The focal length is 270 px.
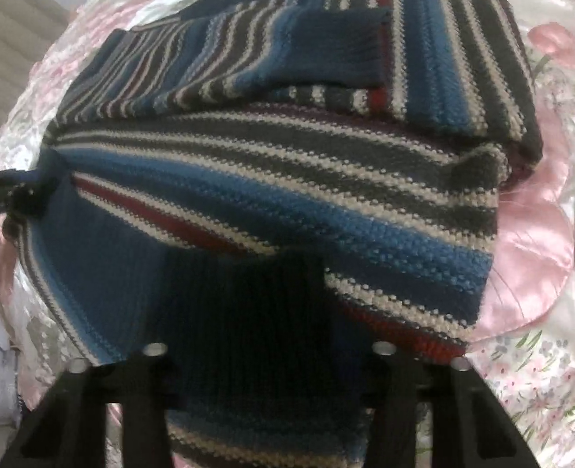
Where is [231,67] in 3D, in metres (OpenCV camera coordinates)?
(-0.043, -0.134, 0.186)

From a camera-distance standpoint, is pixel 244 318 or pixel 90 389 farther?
pixel 244 318

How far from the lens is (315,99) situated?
0.512ft

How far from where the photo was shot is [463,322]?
0.10m

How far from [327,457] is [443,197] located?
0.13m

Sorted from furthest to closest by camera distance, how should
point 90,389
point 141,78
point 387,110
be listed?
1. point 141,78
2. point 387,110
3. point 90,389

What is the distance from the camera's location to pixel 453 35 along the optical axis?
121 mm

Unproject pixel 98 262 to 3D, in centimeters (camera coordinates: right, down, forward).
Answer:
(-15.1, 2.4, 17.9)

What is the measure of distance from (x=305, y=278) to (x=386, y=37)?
0.17 metres

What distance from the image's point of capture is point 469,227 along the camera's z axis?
10.5cm

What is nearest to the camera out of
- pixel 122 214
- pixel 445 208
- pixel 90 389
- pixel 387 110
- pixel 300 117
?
pixel 90 389

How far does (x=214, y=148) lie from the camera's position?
0.18m

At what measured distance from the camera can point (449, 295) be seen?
0.338ft

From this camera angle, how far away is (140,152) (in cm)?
20.5

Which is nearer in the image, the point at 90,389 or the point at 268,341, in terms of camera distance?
the point at 90,389

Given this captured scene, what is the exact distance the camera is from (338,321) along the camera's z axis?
11.9 cm

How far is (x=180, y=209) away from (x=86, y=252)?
0.352 feet

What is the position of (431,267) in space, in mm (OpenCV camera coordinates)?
(65, 15, 109)

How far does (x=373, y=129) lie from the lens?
0.456ft

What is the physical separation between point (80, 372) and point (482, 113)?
203 millimetres

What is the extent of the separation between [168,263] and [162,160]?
0.279 feet

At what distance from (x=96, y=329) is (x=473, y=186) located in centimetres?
25.2

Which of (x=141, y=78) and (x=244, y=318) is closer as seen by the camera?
(x=244, y=318)
